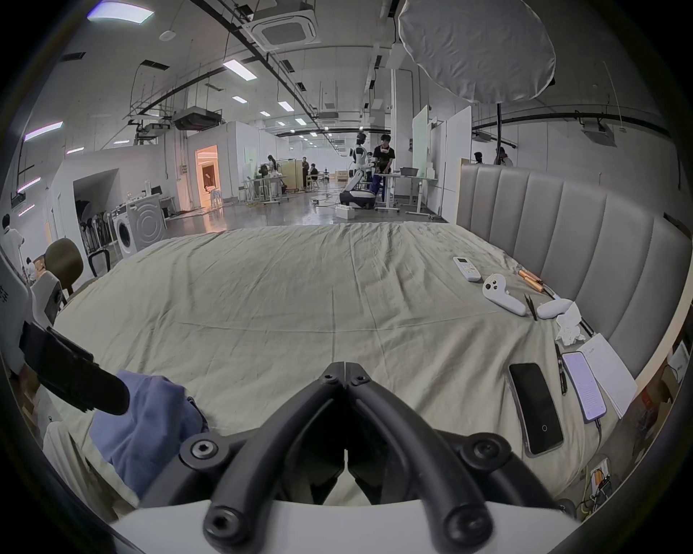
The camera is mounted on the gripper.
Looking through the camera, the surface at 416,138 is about 3.55 m away.
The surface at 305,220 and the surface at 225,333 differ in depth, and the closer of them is the surface at 225,333.
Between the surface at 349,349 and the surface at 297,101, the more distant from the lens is the surface at 297,101.
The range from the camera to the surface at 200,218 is 4.58 m.
